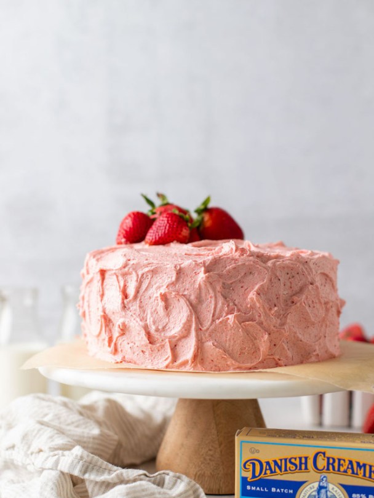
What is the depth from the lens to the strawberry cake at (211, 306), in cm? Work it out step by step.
Edges: (80, 306), (342, 306)
Physical size parallel to the image plane: about 19.5 cm
Size in the image = 342 - 80 = 262 px
Focal length: about 1250 px
Depth = focal length * physical size / size in the image = 1250 * 19.5 / 262 = 93.0 cm
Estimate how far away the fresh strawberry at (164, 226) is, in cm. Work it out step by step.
Edges: (145, 236), (189, 236)
Physical size parallel to the image plane: about 3.5 cm
Size in the image = 189 - 145 = 44 px
Depth = focal length * physical size / size in the image = 1250 * 3.5 / 44 = 99.4 cm
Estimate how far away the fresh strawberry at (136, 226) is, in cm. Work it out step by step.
Edges: (118, 227), (150, 227)
Physical size parallel to the image plane: about 2.6 cm
Size in the image = 150 - 118 = 32 px
Depth = focal length * physical size / size in the image = 1250 * 2.6 / 32 = 101.6 cm
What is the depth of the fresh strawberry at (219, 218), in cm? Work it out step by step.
Edges: (195, 227), (240, 227)
Physical size parallel to the image plane: about 3.6 cm
Size in the image = 240 - 195 = 45 px
Depth = focal length * physical size / size in the image = 1250 * 3.6 / 45 = 100.0 cm
